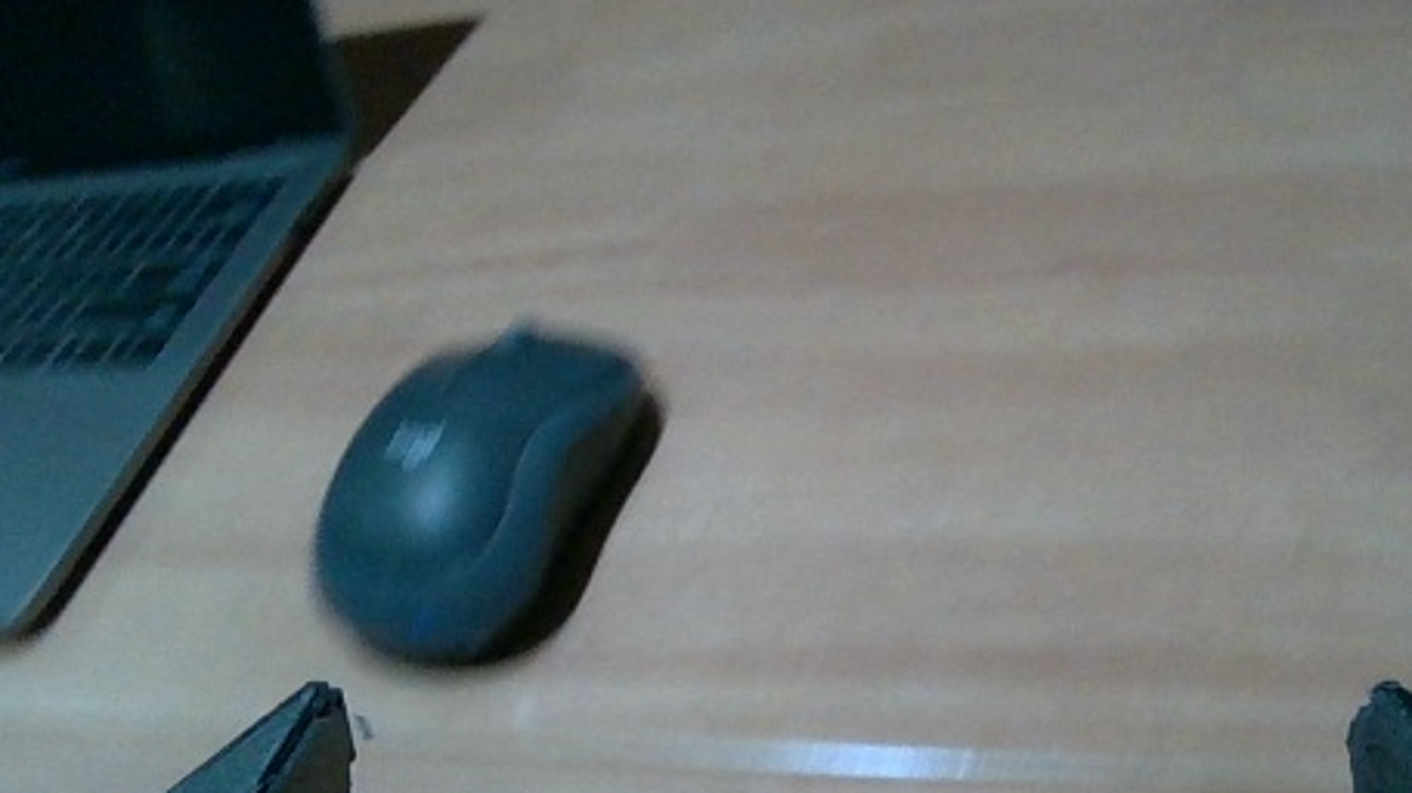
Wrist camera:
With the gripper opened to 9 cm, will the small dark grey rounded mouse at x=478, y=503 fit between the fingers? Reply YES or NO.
YES
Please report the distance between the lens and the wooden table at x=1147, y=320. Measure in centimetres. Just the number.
32.1
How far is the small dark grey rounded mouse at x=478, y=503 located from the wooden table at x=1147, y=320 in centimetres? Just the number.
17.9
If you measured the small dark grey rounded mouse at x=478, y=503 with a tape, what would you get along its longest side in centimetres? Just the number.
8.6
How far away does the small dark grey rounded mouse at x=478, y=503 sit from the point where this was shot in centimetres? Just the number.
25.6
